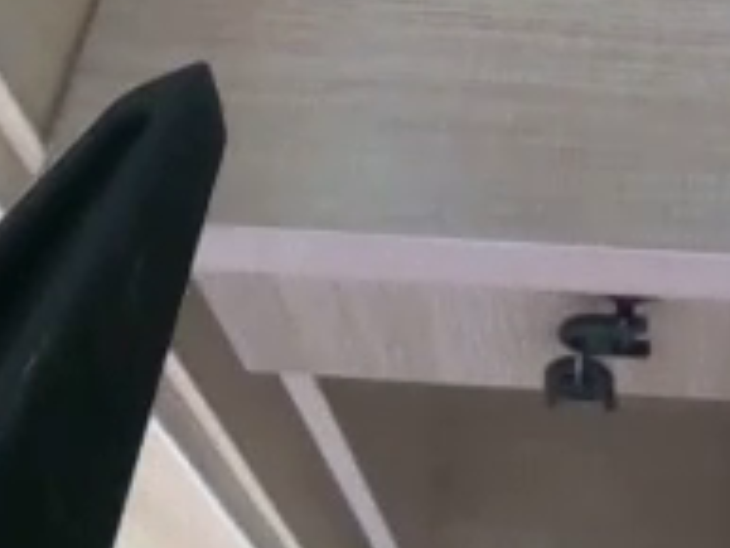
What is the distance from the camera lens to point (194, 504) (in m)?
0.681

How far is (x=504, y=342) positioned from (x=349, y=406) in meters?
0.194

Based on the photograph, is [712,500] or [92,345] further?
[712,500]

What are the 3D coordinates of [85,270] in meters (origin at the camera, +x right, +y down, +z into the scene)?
(-0.021, -0.001, 0.103)

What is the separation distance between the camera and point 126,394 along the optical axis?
0.365 feet

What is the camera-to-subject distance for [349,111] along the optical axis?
1.244ft

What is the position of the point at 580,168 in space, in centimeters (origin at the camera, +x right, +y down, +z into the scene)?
(6.5, -3.1, 36.0)

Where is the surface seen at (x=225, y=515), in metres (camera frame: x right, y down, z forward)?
(-0.069, 0.127, 0.692)

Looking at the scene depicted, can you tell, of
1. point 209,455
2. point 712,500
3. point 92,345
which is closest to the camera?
point 92,345

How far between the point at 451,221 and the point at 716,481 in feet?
2.062

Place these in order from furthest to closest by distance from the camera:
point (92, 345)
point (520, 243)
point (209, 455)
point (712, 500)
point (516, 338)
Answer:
point (712, 500) → point (209, 455) → point (516, 338) → point (520, 243) → point (92, 345)

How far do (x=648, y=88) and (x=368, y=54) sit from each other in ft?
0.291

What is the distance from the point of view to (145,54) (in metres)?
0.396

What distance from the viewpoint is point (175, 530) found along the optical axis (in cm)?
73.0

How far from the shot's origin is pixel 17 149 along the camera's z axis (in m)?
0.383

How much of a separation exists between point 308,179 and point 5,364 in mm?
278

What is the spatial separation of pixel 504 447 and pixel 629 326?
0.575 m

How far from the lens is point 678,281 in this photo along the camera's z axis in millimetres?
357

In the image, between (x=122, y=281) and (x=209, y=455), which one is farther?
(x=209, y=455)

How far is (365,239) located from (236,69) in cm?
7.3

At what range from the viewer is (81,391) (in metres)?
0.102

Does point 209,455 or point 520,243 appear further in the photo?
point 209,455

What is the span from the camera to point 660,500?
0.913 metres
